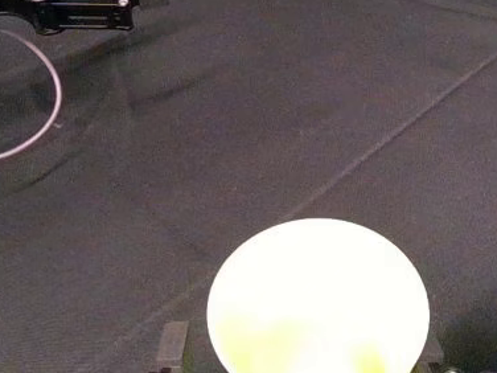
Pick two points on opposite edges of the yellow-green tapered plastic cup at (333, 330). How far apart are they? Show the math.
Real size: about 6.4 cm
Edge pixels: (208, 325), (426, 335)
Size in the image = sqrt((426 - 208)^2 + (335 - 325)^2) = 218 px
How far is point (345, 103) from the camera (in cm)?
35.8
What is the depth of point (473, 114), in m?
0.335
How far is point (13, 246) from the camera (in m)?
0.295
